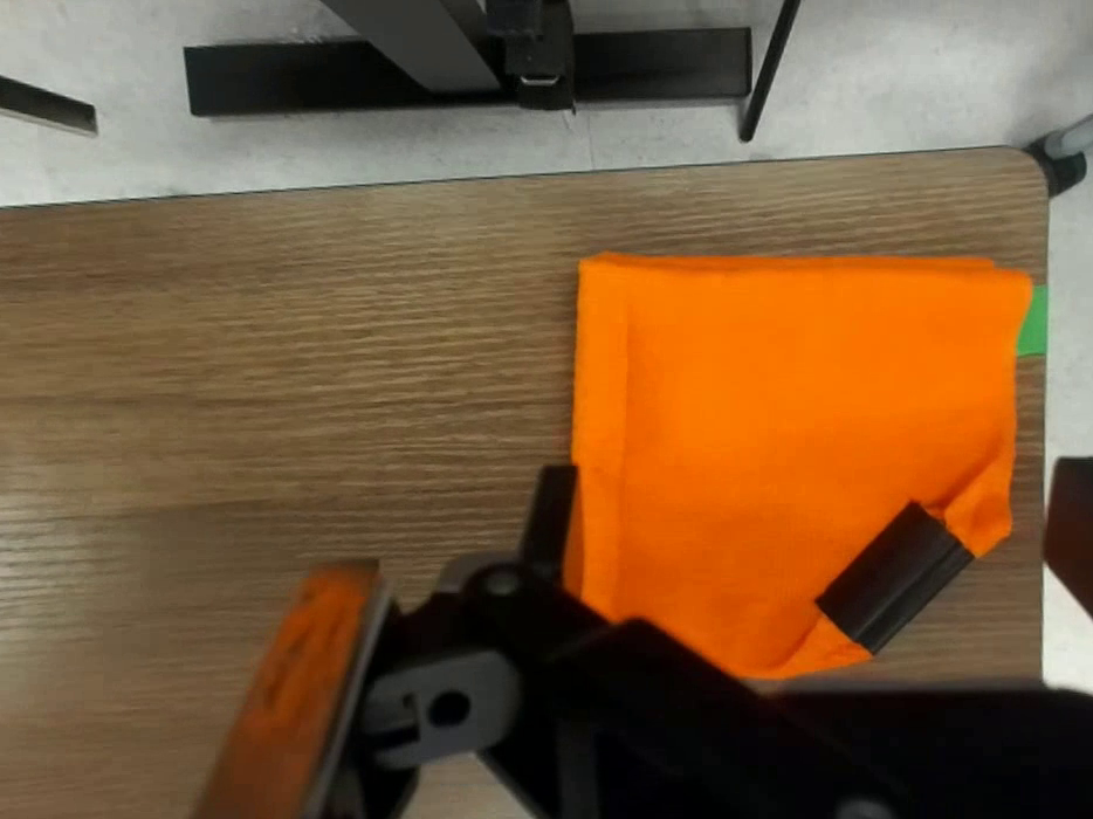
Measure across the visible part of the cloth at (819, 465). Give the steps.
Real span ≈ 15.7 cm
Opposite edges: (572, 452), (1009, 475)
Span in the image = sqrt((1009 - 572)^2 + (475 - 452)^2) = 438 px
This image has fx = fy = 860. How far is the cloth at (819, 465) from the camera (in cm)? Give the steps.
Distance = focal length * real span / span in the image = 860 * 15.7 / 438 = 30.8 cm
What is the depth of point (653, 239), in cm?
30.1
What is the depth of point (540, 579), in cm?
11.8
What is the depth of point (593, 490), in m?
0.301
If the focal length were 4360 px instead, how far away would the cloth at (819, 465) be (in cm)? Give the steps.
Distance = focal length * real span / span in the image = 4360 * 15.7 / 438 = 156.3 cm
